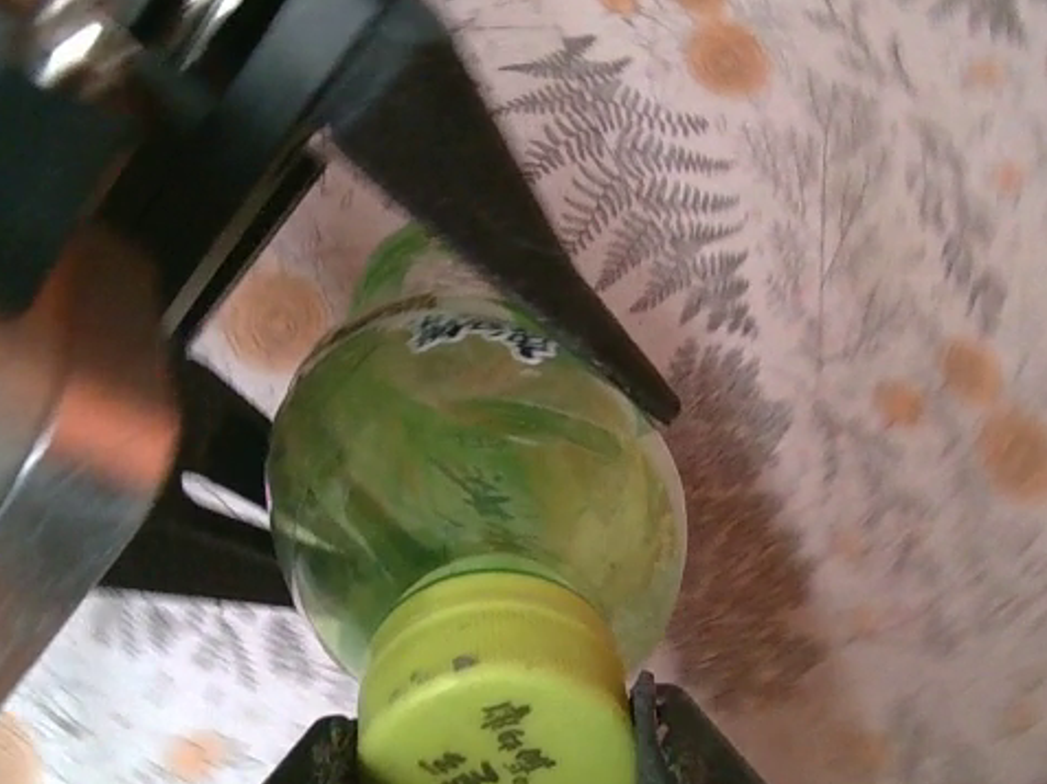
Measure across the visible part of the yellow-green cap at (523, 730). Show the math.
Physical size: about 2.7 cm
Edges: (361, 730), (631, 730)
Size in pixels = 631 - 361 = 270 px
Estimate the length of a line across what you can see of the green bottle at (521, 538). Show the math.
Physical size: about 5.9 cm
Edges: (305, 614), (679, 484)
Size in pixels = sqrt((679 - 305)^2 + (614 - 484)^2) = 396 px
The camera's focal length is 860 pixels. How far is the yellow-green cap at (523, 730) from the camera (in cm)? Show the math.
Distance from the camera = focal length * physical size / size in pixels = 860 * 2.7 / 270 = 8.6 cm
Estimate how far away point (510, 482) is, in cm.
11.2
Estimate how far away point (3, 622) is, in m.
0.063
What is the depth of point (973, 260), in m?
0.375
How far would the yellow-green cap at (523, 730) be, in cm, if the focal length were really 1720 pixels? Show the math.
Distance from the camera = focal length * physical size / size in pixels = 1720 * 2.7 / 270 = 17.2 cm
